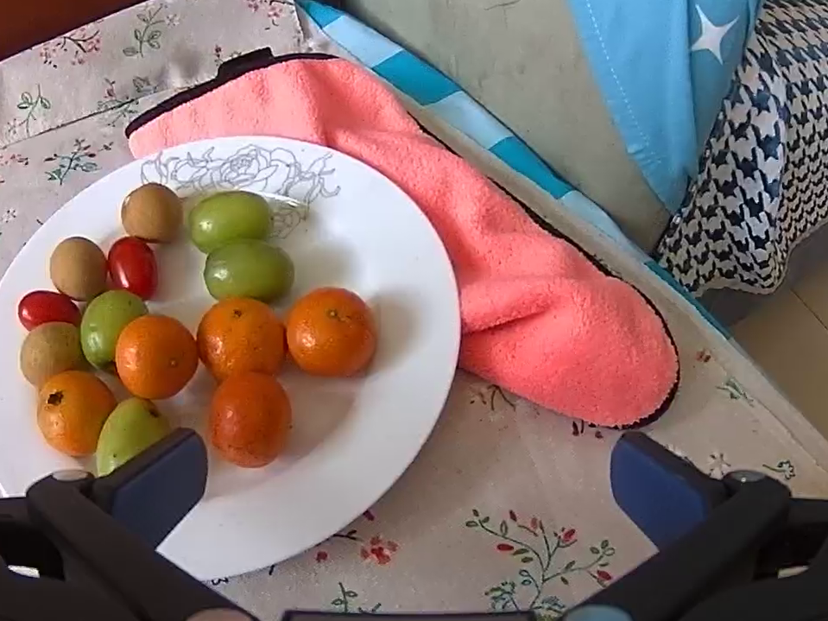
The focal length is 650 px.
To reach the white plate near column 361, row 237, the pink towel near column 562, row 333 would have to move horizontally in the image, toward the left.
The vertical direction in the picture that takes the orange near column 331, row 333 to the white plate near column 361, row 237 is up.
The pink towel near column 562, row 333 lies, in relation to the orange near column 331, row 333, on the right side of it in the image.
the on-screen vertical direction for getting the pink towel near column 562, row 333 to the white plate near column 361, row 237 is up
